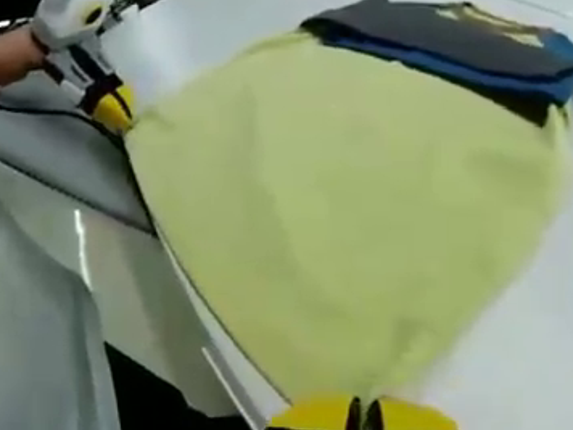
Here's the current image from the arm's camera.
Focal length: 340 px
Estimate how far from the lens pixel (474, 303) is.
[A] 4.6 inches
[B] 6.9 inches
[A]
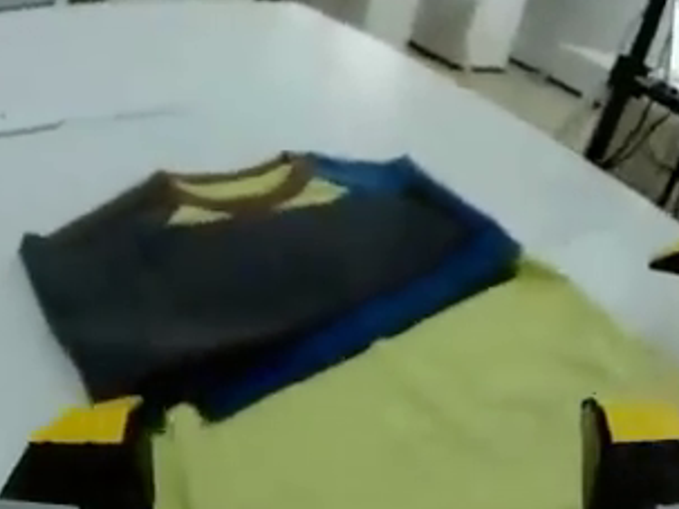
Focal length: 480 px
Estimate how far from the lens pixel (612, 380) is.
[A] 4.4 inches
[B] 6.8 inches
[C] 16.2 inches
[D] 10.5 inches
[D]
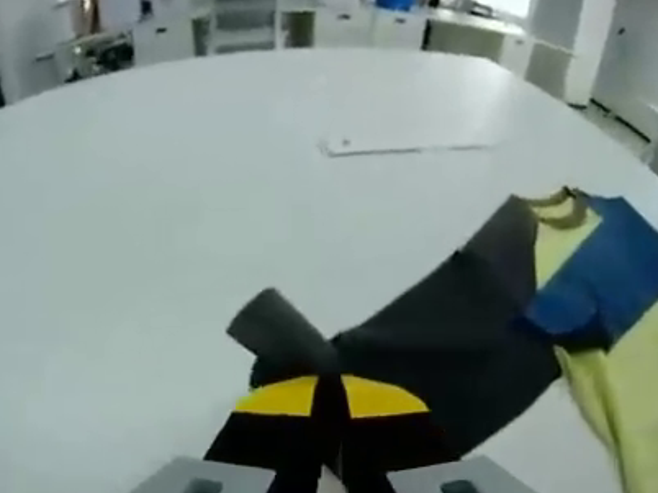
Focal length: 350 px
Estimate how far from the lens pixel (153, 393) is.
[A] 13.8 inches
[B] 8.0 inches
[B]
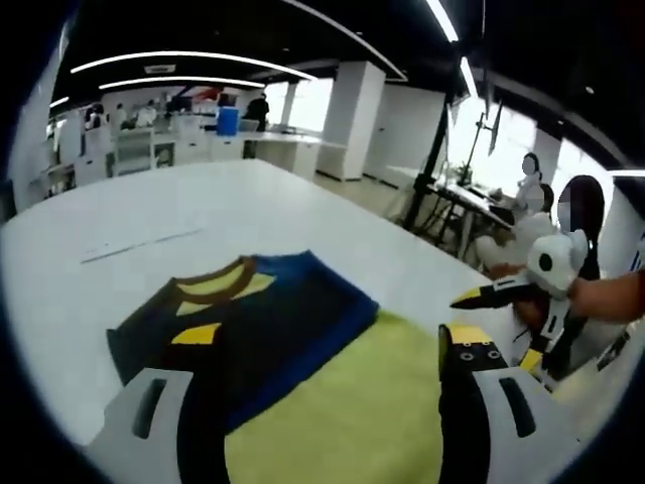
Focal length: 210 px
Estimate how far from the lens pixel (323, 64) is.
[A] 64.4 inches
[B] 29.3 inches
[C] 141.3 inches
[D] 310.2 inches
[C]
